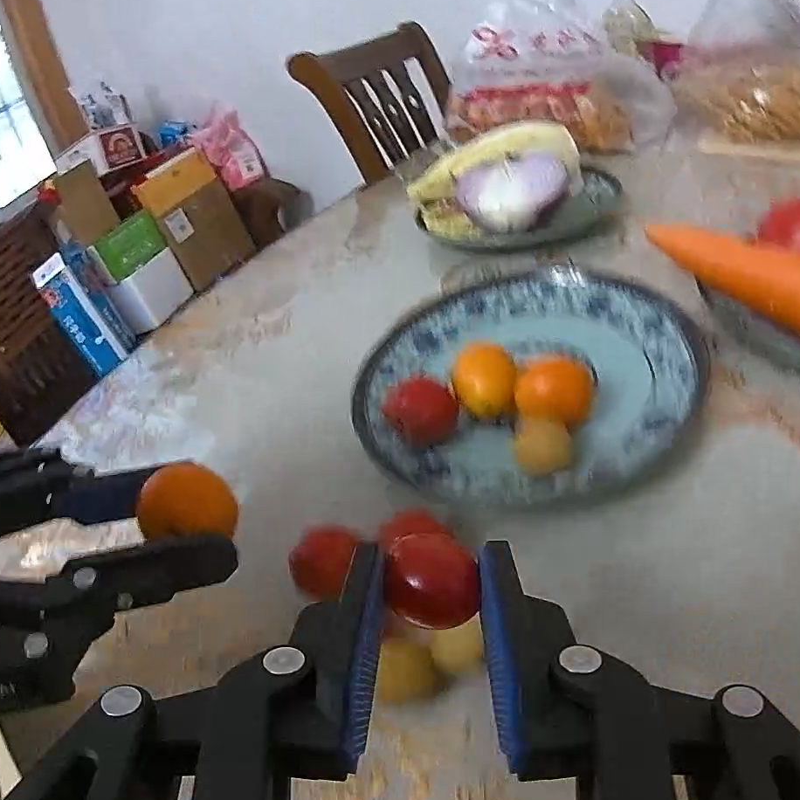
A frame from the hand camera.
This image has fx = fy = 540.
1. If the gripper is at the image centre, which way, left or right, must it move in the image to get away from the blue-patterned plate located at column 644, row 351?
Left
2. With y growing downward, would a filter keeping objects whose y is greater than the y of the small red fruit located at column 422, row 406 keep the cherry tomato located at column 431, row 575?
Yes
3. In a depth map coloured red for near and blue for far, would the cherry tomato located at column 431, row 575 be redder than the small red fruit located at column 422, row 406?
Yes
